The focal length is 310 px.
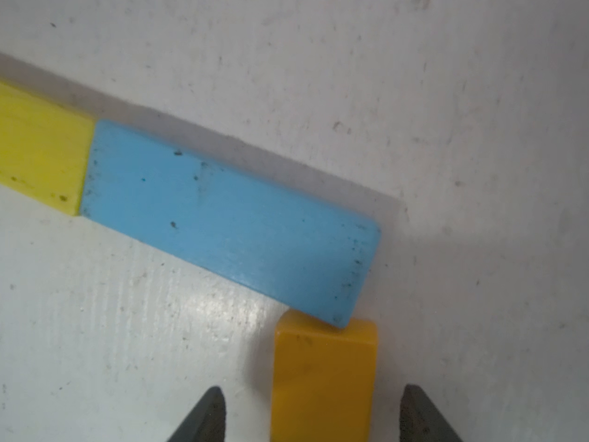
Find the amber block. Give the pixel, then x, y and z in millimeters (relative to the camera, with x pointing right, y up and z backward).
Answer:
(322, 395), at (7, -43, -83)

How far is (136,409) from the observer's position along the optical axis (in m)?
0.110

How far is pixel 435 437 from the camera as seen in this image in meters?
0.072

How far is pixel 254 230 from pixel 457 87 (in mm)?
64

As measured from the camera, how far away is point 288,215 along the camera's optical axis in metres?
0.082

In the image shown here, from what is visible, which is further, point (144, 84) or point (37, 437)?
point (37, 437)

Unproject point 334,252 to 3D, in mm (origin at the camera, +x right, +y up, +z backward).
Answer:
(10, -8, -81)

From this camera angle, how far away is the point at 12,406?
11.8 cm

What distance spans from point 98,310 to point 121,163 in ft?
0.171

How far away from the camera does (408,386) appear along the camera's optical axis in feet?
0.299

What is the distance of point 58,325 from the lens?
4.35 inches

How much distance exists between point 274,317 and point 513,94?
8.8 centimetres

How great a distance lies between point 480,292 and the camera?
88mm

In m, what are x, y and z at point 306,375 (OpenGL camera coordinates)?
(0.003, -0.038, -0.083)

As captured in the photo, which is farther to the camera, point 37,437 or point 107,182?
point 37,437

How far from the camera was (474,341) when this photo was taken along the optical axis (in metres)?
0.089

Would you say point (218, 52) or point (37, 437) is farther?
point (37, 437)

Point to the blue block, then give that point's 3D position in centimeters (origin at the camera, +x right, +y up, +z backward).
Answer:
(228, 225), at (-1.8, -0.1, -8.5)

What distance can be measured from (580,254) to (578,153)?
0.081 ft
